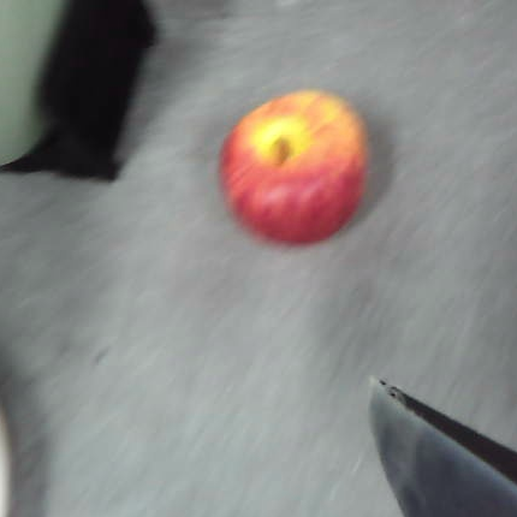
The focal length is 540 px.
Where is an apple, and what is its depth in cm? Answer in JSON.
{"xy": [293, 161], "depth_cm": 25.3}
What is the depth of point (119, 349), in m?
0.32
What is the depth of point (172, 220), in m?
0.33
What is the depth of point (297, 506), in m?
0.27
